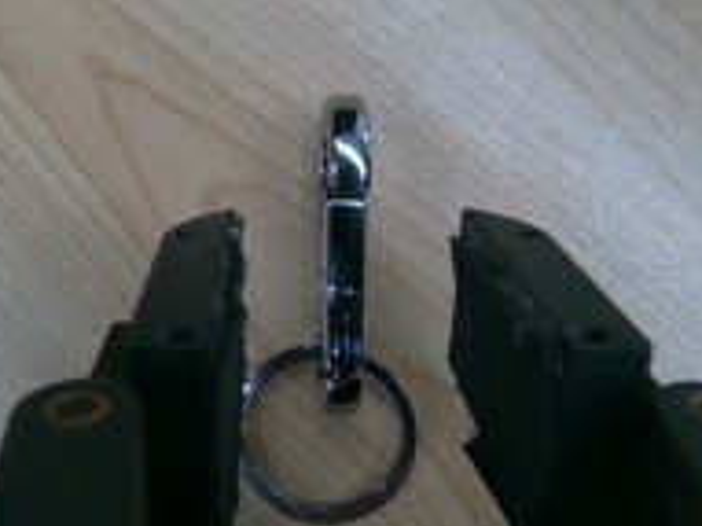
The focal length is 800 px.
| the silver snap-hook clip located at x=343, y=240 distance from viewpoint | 4.8 inches |
| pixel x=192, y=263 observed depth | 3.5 inches |
| estimated 3D distance, the silver snap-hook clip located at x=343, y=240 to pixel x=604, y=75 | 2.1 inches |
| pixel x=1, y=259 observed depth | 5.2 inches |
| pixel x=71, y=263 depth value | 5.2 inches |
